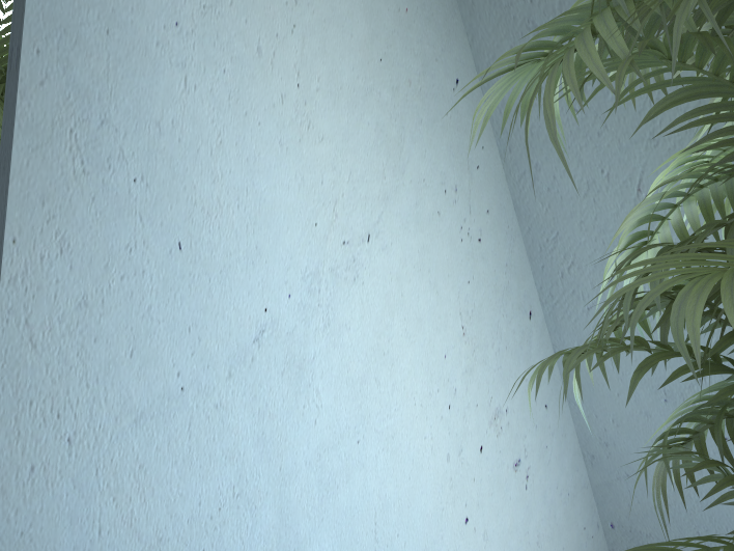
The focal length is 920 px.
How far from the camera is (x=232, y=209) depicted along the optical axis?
1.53 metres

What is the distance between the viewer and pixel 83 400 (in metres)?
1.32

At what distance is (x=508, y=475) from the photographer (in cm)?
222

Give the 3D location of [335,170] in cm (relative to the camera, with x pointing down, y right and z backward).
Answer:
(-19, -6, -172)

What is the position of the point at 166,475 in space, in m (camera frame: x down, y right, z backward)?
(0.31, -0.31, -1.43)

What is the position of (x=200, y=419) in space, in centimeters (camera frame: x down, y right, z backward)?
(23, -27, -148)

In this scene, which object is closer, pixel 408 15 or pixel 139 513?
pixel 139 513

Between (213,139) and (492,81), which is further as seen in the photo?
(492,81)

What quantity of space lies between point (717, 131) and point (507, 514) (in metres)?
1.50

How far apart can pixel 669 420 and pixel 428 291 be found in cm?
86

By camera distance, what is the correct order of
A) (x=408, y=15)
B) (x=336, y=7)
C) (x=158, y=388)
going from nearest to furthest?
(x=158, y=388) < (x=336, y=7) < (x=408, y=15)

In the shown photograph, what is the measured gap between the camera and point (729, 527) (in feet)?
7.70

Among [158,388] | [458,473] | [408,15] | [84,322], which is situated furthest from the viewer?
[458,473]

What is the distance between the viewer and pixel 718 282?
882 mm

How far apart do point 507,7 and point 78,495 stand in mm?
1294

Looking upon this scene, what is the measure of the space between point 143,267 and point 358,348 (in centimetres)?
52

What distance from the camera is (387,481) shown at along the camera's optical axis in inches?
73.1

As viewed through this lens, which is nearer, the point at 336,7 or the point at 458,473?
the point at 336,7

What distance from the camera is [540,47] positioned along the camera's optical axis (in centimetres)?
106

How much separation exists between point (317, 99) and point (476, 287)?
25.0 inches

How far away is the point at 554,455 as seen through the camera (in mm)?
2395

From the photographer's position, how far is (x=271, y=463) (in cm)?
160

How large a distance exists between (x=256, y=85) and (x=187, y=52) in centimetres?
15
